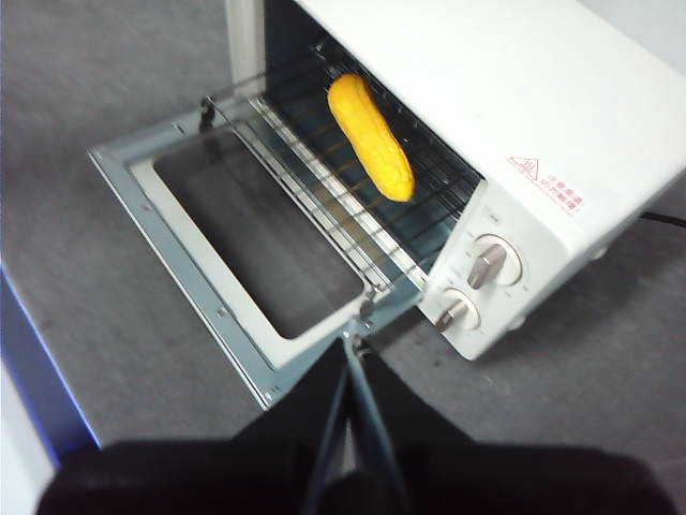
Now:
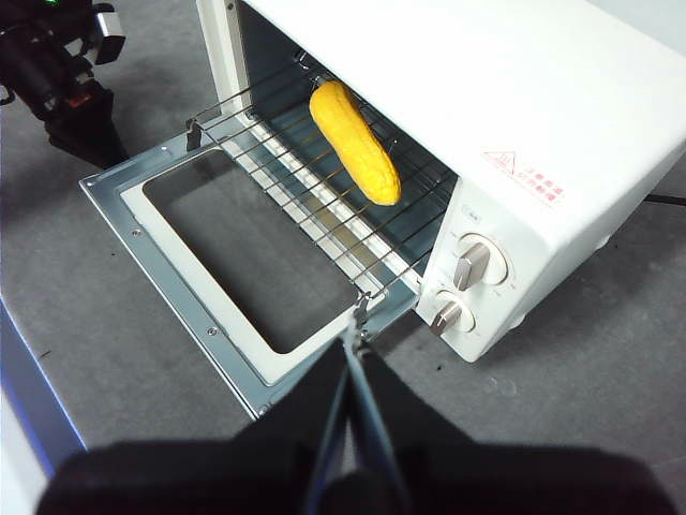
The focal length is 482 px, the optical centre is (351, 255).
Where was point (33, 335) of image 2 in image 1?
[34, 304]
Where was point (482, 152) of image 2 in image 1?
[509, 158]
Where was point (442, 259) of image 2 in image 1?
[454, 257]
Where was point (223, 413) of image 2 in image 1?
[227, 394]
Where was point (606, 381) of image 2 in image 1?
[593, 386]
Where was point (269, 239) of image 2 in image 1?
[276, 226]
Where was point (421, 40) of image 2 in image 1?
[452, 43]
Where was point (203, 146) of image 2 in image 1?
[215, 127]
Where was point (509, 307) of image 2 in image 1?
[518, 308]
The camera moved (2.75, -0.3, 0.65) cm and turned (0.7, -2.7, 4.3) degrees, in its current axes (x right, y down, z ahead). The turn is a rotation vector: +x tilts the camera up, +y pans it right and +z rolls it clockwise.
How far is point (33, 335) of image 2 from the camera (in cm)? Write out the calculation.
In image 1: (34, 304)
Lens distortion: small
Corrected for the turn = (34, 304) rotated by (-0.7, 2.7, -4.3) degrees = (70, 331)
Shift in x = 70 - 33 = 37 px
Pixels from centre = 70 - 351 = -281 px
Depth = (focal length * move right - pixels from centre * move ahead) / shift = (482 * 2.75 - (-281) * 0.65) / 37 = (1325.5 - (-182.65)) / 37 = 1508.15 / 37 = 40.8 cm
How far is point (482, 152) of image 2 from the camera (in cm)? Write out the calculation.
In image 1: (509, 158)
Lens distortion: small
Corrected for the turn = (509, 158) rotated by (-0.7, 2.7, -4.3) degrees = (526, 150)
Shift in x = 526 - 482 = 44 px
Pixels from centre = 526 - 351 = 175 px
Depth = (focal length * move right - pixels from centre * move ahead) / shift = (482 * 2.75 - 175 * 0.65) / 44 = (1325.5 - 113.75) / 44 = 1211.75 / 44 = 27.5 cm
